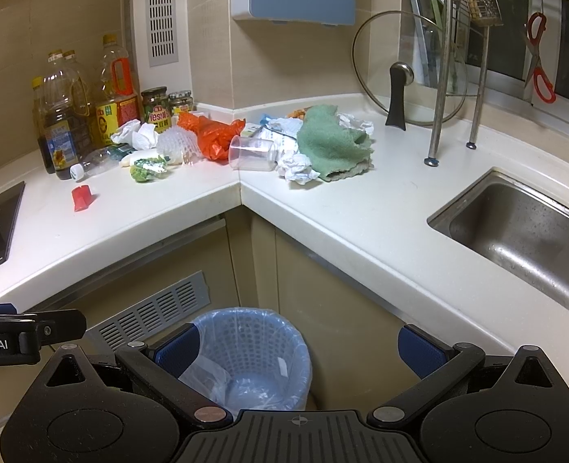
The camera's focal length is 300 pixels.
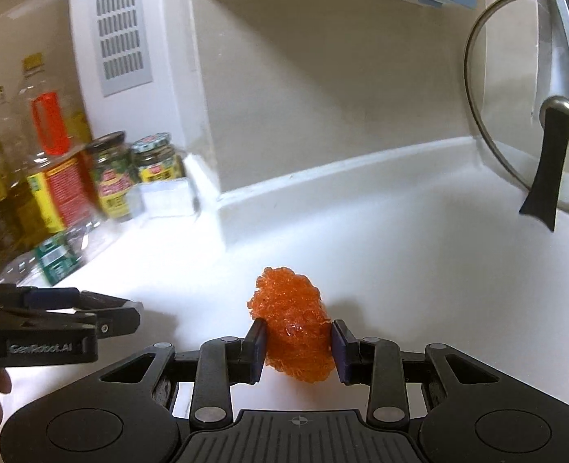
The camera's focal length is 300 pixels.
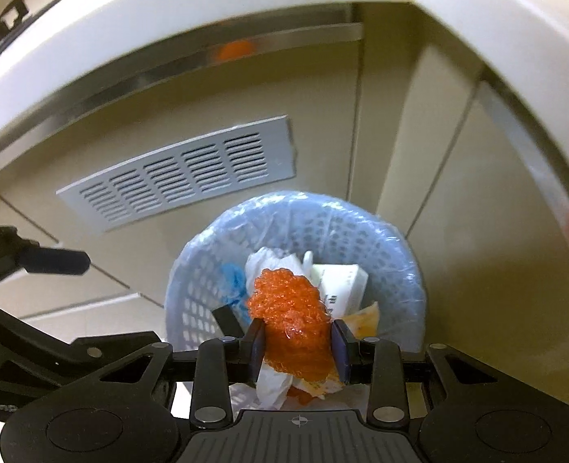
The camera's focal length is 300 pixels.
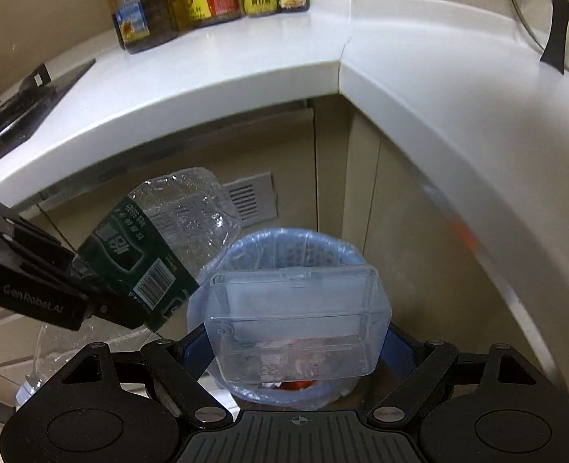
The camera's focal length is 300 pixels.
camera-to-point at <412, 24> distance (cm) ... 41
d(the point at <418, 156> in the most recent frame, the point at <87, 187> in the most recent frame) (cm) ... 33
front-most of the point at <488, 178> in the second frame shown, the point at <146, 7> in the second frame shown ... point at <146, 7> in the second frame shown
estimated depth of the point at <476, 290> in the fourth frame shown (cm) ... 18
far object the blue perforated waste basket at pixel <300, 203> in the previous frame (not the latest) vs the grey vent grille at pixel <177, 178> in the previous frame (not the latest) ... blue perforated waste basket
